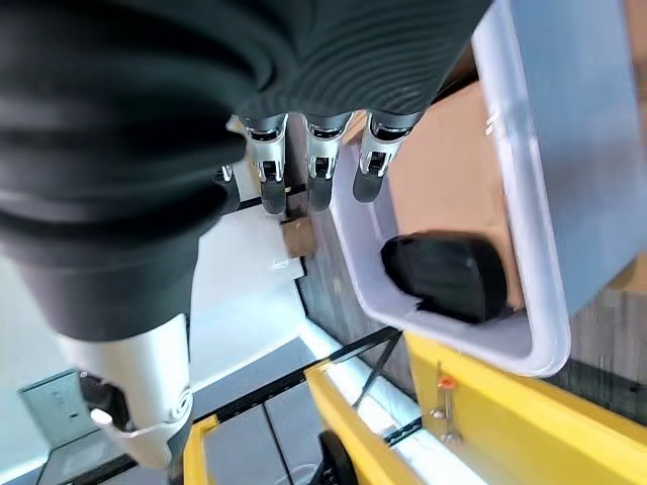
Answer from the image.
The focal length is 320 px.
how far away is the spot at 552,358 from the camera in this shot 32.1 cm.
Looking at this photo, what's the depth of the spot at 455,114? 39.5 cm.
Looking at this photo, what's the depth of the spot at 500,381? 63.5 cm.
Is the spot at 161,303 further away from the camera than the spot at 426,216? No.
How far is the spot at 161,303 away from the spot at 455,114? 43.5 cm.
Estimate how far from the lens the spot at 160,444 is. 7.9 cm.
